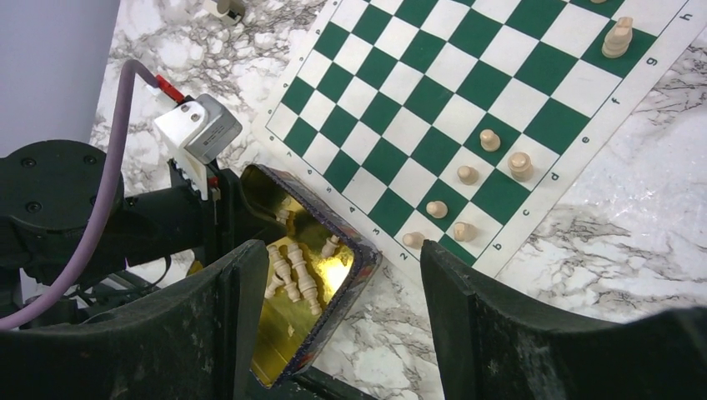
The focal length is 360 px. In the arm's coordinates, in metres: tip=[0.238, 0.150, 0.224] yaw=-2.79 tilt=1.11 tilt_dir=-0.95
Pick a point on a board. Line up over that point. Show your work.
Board: at (416, 72)
Where the gripper would land: (458, 255)
Gap right in the image ~ -0.029 m
Gap up in the image ~ 0.184 m
Image right, in the arm's axes = (cos(yaw), sin(yaw)) = (cos(-2.79), sin(-2.79)) = (-0.939, -0.344)
Image up, in the arm's axes = (-sin(yaw), cos(yaw)) = (0.344, -0.939)
Move = gap right * image right + gap up * image up = -0.029 * (-0.939, -0.344) + 0.184 * (0.344, -0.939) = (0.091, -0.163) m
Goal = tip + move = (0.238, 0.150) + (0.091, -0.163) = (0.329, -0.013) m
Distance to move = sqrt(0.091**2 + (-0.163)**2) = 0.187 m
Lined up already (within 0.02 m)? 0.187 >= 0.02, so no
